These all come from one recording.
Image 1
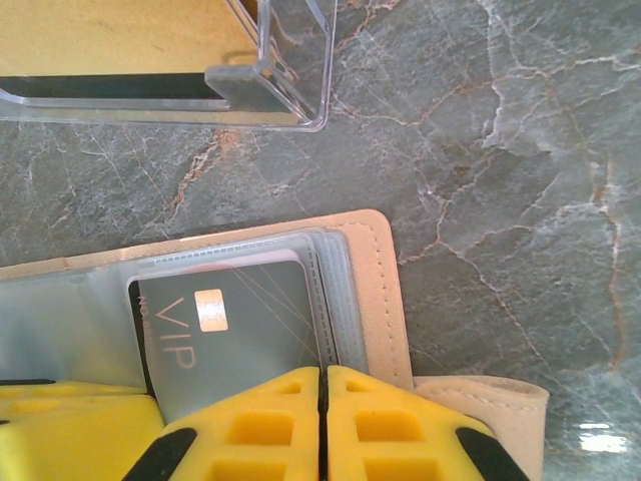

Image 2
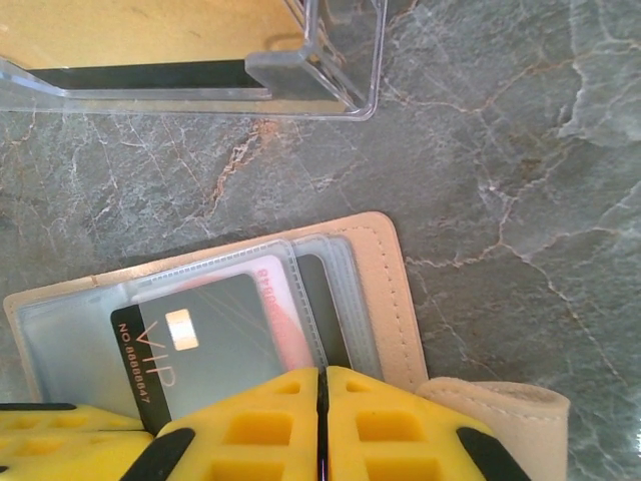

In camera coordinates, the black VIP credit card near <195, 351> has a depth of 11 centimetres.
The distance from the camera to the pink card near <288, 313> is 10 centimetres.
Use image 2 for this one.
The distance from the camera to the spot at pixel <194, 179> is 11 centimetres.
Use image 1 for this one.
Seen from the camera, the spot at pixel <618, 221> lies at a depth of 8 centimetres.
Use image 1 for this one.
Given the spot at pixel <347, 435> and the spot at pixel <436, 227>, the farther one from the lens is the spot at pixel <436, 227>.
